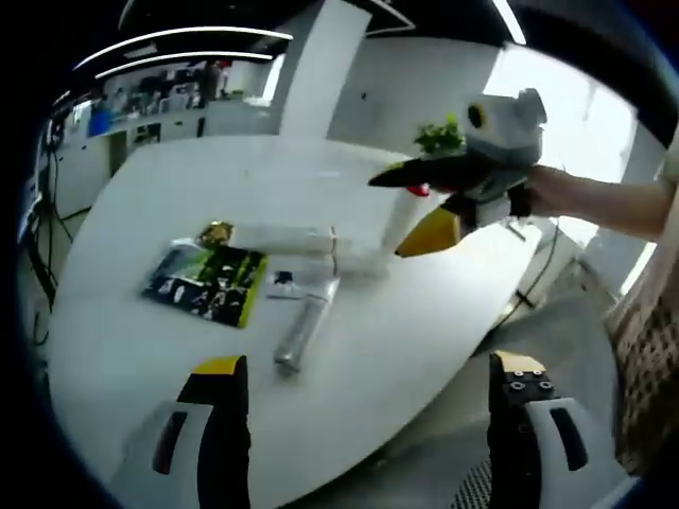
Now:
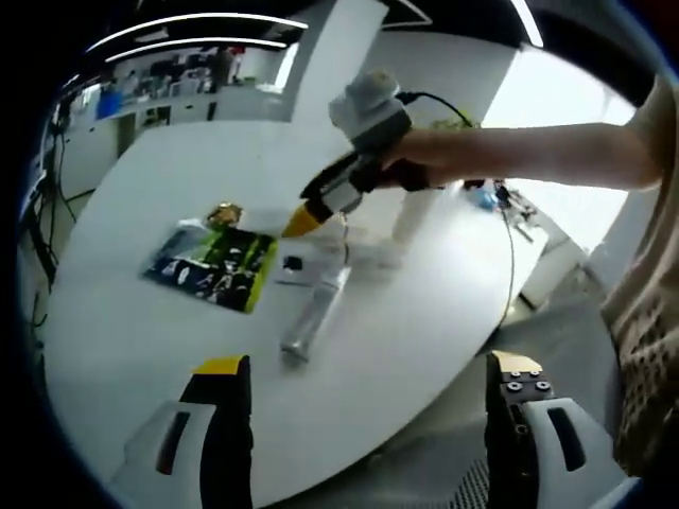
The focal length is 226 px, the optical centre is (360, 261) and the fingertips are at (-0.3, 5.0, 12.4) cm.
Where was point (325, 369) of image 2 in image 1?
[318, 379]
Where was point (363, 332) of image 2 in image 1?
[355, 341]
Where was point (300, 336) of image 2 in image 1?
[292, 348]
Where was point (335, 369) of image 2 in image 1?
[329, 379]
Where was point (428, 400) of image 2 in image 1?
[425, 401]
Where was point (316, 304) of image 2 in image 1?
[307, 317]
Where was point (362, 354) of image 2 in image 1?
[354, 363]
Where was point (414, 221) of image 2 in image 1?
[400, 228]
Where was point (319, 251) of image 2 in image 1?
[309, 265]
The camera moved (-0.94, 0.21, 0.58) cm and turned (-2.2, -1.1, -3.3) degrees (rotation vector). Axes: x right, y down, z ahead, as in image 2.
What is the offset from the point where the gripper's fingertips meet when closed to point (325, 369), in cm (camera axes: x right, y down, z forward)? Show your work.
Same point in image 1: (318, 379)
Lens distortion: too large to triangulate
Depth ≈ 18.3 cm
Right of the camera ≈ -3.2 cm
Down from the camera ≈ 9.7 cm
From the fingertips = (right, down, depth) - fingertips = (-3.2, 9.7, 18.3) - (-0.3, 5.0, 12.4) = (-2.9, 4.7, 5.9) cm
Between the fingers? no
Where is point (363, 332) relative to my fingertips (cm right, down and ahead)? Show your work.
Same point in image 1: (355, 341)
Lens distortion: small
Corrected for the turn = (355, 341) rotated by (2.2, 1.1, 3.3) degrees = (355, 331)
Disparity in x = 355 - 363 = -8 px, too small to triangulate
Depth ≈ 22.6 cm
Right of the camera ≈ 0.3 cm
Down from the camera ≈ 7.4 cm
From the fingertips = (right, down, depth) - fingertips = (0.3, 7.4, 22.6) - (-0.3, 5.0, 12.4) = (0.6, 2.4, 10.2) cm
Between the fingers? no
